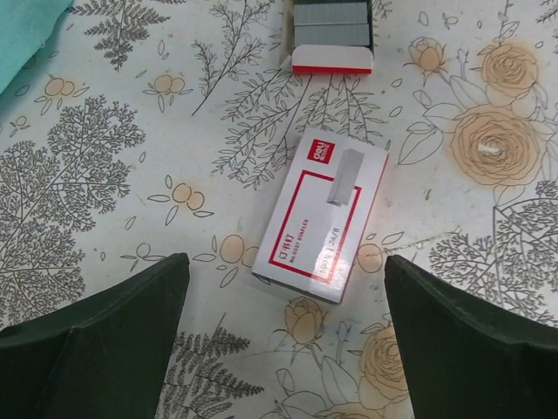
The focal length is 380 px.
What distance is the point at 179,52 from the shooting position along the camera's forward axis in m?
0.199

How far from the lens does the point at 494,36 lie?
0.593 feet

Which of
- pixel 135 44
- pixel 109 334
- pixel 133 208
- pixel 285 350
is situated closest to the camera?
pixel 109 334

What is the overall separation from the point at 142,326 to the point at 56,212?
0.109 meters

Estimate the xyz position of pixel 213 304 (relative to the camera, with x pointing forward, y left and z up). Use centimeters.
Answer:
(16.4, 2.9, -4.1)

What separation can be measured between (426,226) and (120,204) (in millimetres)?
141

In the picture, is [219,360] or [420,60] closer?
[219,360]

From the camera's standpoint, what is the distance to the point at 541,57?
17.5 centimetres

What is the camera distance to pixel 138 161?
185 mm

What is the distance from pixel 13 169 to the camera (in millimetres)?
192

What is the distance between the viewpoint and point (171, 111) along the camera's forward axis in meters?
0.190

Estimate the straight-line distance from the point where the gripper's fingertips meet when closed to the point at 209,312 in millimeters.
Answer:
44

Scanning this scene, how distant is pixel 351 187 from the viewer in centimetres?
15.7

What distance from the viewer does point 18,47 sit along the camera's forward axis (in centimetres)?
19.0

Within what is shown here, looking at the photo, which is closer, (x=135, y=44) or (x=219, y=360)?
(x=219, y=360)

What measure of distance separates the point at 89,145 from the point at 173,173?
0.156ft

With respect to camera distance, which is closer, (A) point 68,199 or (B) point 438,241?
(B) point 438,241

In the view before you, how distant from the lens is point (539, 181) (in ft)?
0.527

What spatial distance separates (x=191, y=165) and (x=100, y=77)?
0.073m

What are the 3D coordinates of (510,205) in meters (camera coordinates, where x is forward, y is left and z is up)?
(0.159, -0.101, 0.002)

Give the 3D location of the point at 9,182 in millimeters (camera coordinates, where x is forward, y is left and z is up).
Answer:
(190, 134, 13)

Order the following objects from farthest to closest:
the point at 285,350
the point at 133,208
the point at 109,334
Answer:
the point at 133,208 → the point at 285,350 → the point at 109,334

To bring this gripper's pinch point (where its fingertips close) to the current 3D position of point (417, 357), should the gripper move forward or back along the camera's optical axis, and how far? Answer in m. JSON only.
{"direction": "back", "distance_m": 0.040}

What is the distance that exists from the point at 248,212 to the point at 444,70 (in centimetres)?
11.7

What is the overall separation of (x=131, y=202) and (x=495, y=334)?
159mm

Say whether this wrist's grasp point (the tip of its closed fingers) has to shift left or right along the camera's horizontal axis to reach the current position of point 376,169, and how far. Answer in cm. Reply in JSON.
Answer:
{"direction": "right", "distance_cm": 3.8}

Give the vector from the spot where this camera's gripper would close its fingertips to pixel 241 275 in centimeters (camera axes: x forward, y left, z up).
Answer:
(1.6, 2.0, -0.9)
